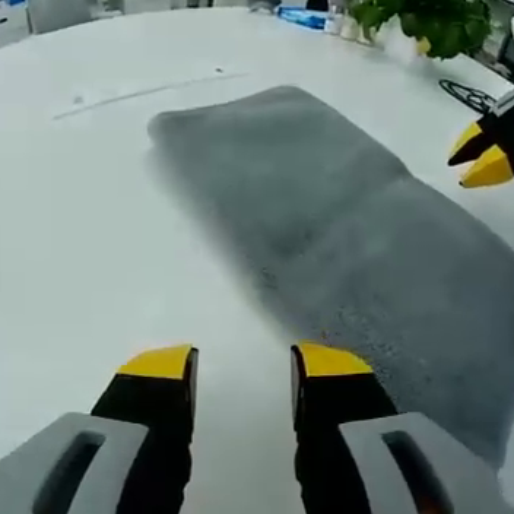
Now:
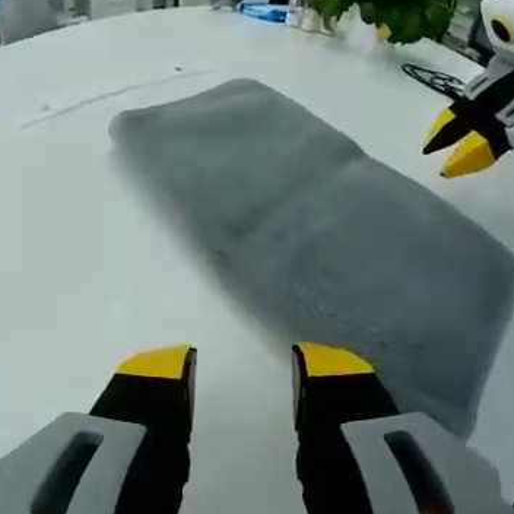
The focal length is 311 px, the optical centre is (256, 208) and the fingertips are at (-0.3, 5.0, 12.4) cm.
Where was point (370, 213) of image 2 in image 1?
[415, 236]
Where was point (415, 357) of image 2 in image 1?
[455, 390]
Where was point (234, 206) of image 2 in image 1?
[277, 215]
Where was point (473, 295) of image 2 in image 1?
[510, 328]
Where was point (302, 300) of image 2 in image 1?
[353, 328]
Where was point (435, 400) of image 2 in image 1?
[470, 434]
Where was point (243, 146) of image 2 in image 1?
[289, 157]
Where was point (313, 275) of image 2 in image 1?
[364, 300]
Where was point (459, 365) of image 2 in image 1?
[492, 400]
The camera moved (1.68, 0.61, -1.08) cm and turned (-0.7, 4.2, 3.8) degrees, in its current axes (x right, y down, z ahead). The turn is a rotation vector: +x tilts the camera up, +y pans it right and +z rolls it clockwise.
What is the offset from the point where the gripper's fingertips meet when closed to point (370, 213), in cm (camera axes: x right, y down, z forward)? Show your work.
Match in image 1: (415, 236)
Lens distortion: too large to triangulate
Depth by eye ≈ 21.8 cm
Right of the camera ≈ 8.4 cm
Down from the camera ≈ 0.4 cm
Offset = (right, down, depth) - fingertips = (8.4, 0.4, 21.8) - (-0.3, 5.0, 12.4) = (8.7, -4.6, 9.4) cm
Between the fingers? no
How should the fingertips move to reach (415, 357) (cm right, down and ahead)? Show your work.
Match in image 1: (455, 390)
Lens distortion: too large to triangulate
Depth by eye ≈ 13.9 cm
Right of the camera ≈ 8.7 cm
Down from the camera ≈ 8.1 cm
Offset = (right, down, depth) - fingertips = (8.7, 8.1, 13.9) - (-0.3, 5.0, 12.4) = (9.0, 3.1, 1.5) cm
Between the fingers? no
